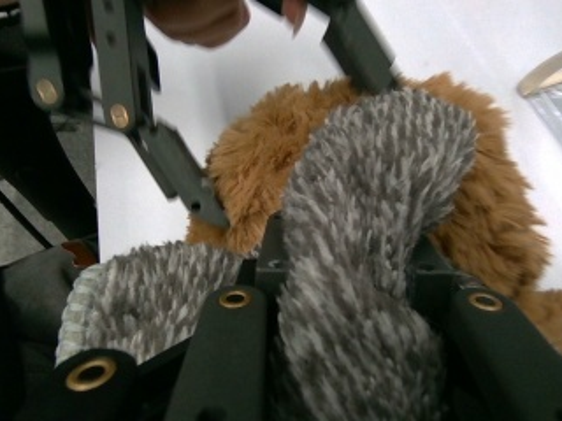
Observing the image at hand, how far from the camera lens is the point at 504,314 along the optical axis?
64 mm

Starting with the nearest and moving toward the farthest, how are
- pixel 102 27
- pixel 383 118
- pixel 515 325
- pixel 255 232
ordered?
1. pixel 515 325
2. pixel 383 118
3. pixel 102 27
4. pixel 255 232

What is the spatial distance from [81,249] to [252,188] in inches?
11.19

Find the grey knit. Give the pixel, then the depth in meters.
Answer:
(367, 218), 0.081 meters

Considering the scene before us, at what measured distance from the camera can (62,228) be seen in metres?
0.51

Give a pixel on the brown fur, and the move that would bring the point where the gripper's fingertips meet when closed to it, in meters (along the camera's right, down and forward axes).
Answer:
(499, 218), offset (0.050, -0.004, -0.003)

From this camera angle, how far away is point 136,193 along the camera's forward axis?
26.1 centimetres

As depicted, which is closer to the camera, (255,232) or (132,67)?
(132,67)

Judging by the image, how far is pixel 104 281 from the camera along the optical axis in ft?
0.34

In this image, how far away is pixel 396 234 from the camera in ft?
0.26

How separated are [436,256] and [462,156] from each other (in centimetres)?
2.6

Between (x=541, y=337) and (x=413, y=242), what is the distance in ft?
0.10

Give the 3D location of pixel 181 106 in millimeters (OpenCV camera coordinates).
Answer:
(-75, -79, 293)

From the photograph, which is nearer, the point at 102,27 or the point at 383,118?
the point at 383,118

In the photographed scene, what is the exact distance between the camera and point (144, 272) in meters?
0.11

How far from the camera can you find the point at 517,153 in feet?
0.77

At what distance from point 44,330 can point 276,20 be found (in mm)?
316

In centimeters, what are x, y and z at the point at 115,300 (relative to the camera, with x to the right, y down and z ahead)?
(-4.1, 2.3, 9.7)

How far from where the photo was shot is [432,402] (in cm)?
6.4
